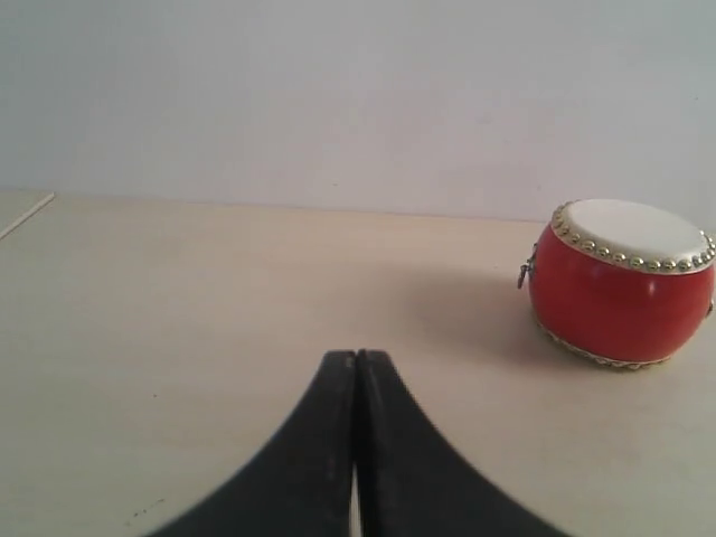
Input: is the spot at pixel (603, 318) nearer to camera compared to the spot at pixel (62, 228)
Output: yes
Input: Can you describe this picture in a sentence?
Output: A red drum with a pale top sits at the right of a mostly bare light-coloured surface, with a thin pale strip at the far left, a plain wall behind, and dark gripper jaws at the bottom.
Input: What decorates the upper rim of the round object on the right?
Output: A row of shiny, gold-coloured round studs runs around its upper rim.
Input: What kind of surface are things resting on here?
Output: They are on a flat, light tan surface that looks like a tabletop.
Input: need distance the red drum at (622, 281) to the thin pale strip at (34, 209)
A rough figure will do.
Output: roughly 643 millimeters
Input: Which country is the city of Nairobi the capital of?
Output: Nairobi is the capital of Kenya.
Input: how far away is the thin pale strip at (34, 209) from the camera in this shot
A rough figure will do.
Output: roughly 670 millimeters
Input: Work out how far the spot at pixel (565, 423) is from the camera's viewpoint. A rough figure will do.
Output: roughly 398 millimeters
